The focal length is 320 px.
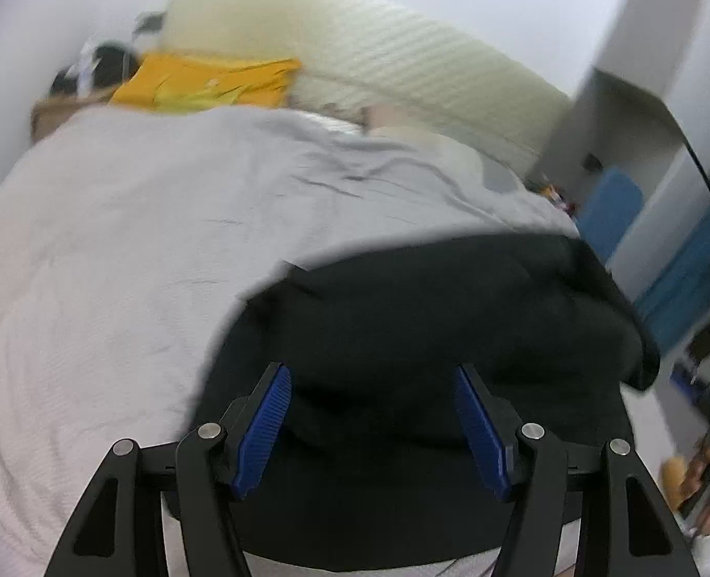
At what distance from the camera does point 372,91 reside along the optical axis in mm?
1042

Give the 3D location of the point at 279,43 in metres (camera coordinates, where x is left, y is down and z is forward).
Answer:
(0.282, -0.870, 0.873)

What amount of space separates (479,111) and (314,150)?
0.853 metres

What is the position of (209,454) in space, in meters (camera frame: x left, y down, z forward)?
(0.038, 0.043, 0.069)

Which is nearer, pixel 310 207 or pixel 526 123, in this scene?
pixel 310 207

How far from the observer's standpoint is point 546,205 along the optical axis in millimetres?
969

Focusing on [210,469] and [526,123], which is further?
[526,123]

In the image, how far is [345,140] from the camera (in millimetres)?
707

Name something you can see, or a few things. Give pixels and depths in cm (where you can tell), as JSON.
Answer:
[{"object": "yellow garment", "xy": [201, 82], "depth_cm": 78.8}, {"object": "cream quilted headboard", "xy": [377, 57], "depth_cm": 95.1}, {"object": "light grey bed", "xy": [120, 272], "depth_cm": 34.7}, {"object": "black padded jacket", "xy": [428, 309]}]

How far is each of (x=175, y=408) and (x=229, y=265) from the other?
0.714 ft

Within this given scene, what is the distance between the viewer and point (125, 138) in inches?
21.12

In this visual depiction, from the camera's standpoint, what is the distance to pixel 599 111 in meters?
1.050

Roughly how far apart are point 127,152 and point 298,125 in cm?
39.7

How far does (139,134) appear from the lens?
1.835ft

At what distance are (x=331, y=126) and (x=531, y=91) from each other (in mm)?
866

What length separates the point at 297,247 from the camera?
1.636 ft

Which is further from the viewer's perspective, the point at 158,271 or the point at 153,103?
the point at 153,103

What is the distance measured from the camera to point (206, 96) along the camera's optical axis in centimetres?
76.5
